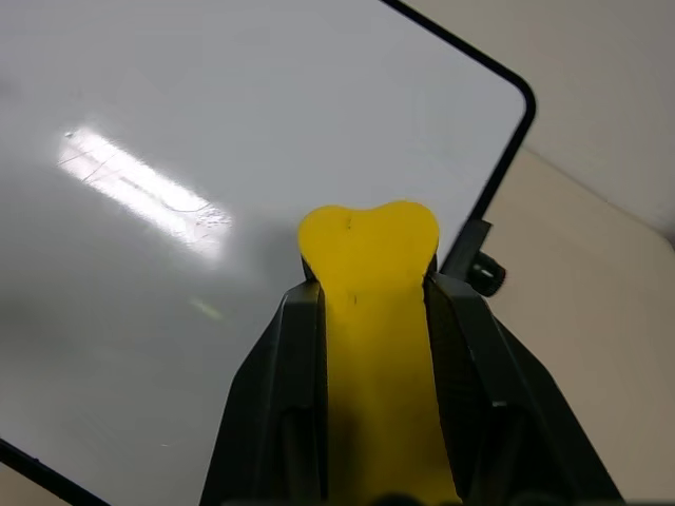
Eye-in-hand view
Can you tell me which is farther away, the point at x=385, y=206 or the small black knob near x=486, y=277?
The small black knob near x=486, y=277.
Ranking the eraser near x=368, y=264 and the point at x=556, y=397 by distance from the camera, which comes out farther?
The eraser near x=368, y=264.
From where the camera is, is the point at x=402, y=71 the more distant one compared to the point at x=312, y=213?
Yes.
